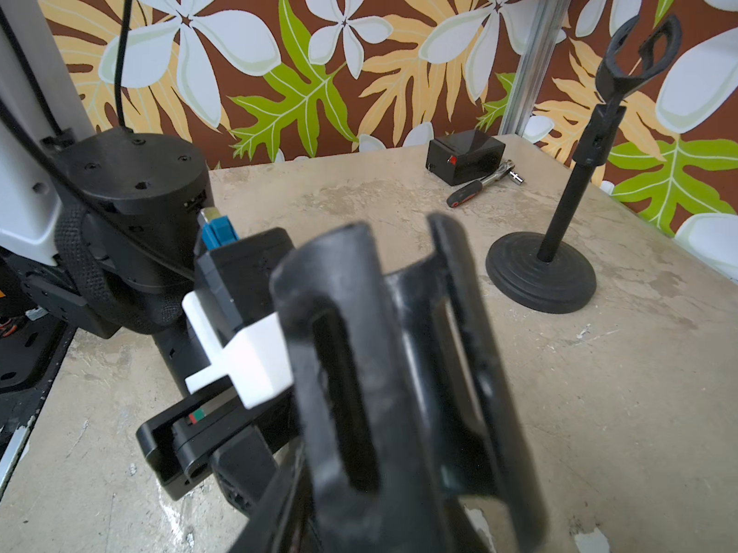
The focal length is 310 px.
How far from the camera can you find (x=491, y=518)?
20.9 cm

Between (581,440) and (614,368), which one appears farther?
(614,368)

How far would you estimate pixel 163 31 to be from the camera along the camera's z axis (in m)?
0.429

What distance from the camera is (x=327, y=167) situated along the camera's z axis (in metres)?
0.542

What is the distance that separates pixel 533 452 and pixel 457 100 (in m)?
0.603

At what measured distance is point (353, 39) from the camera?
20.06 inches

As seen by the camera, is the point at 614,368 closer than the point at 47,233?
No

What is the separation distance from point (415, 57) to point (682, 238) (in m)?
0.483

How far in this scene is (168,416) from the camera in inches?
5.26

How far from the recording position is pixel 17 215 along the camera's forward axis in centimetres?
15.6

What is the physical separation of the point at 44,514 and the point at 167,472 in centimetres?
16.0

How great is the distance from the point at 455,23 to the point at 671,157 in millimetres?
381

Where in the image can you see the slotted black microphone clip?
(374, 383)

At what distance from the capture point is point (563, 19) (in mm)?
559

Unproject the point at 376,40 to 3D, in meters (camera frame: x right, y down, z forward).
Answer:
(0.011, -0.368, 0.520)

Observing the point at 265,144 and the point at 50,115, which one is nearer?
the point at 50,115

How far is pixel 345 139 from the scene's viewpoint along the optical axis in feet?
2.009

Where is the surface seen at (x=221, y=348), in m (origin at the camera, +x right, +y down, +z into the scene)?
(-0.053, 0.024, 0.108)
